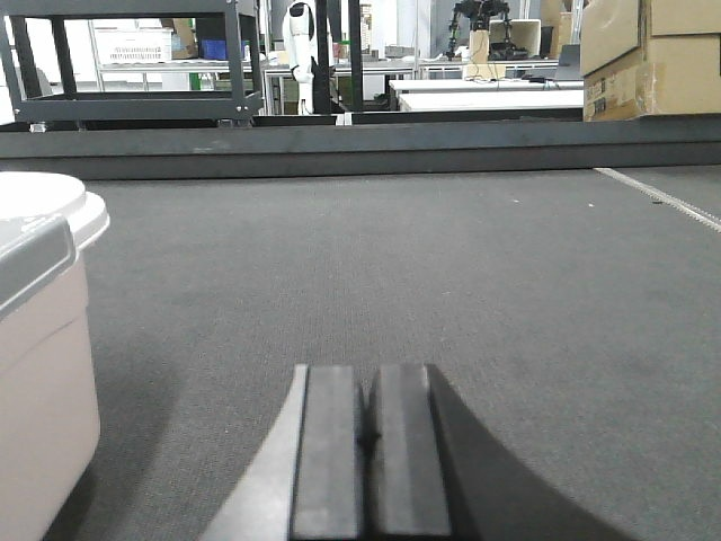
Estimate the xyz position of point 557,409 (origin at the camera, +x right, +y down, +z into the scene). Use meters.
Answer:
(0.122, 0.099, 0.349)

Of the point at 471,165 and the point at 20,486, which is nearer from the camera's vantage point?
the point at 20,486

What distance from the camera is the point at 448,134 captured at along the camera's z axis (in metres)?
0.936

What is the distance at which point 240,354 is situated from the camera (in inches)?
16.73

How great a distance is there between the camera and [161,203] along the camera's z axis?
0.830 meters

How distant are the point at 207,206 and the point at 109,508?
566 mm

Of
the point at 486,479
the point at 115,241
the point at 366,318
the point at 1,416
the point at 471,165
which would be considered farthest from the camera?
the point at 471,165

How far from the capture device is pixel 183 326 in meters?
0.469

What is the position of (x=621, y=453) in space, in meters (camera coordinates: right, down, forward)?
(0.143, 0.112, 0.311)

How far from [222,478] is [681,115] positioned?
96.5 centimetres

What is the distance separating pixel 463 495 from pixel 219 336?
0.403m

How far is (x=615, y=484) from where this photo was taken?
0.954ft

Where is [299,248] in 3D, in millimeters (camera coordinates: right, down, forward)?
(-70, -3, 634)

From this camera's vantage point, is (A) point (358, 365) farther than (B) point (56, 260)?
Yes

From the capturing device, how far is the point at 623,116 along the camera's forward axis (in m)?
1.041

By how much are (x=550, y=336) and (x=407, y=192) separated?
45.3 centimetres

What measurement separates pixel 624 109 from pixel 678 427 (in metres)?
0.852

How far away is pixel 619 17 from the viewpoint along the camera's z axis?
1008 mm

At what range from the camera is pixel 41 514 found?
253mm

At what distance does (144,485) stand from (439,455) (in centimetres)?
26.9

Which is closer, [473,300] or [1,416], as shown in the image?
[1,416]

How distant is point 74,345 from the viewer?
0.905 ft

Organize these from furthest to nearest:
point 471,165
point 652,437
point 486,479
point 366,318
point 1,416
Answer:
point 471,165 > point 366,318 > point 652,437 > point 1,416 > point 486,479
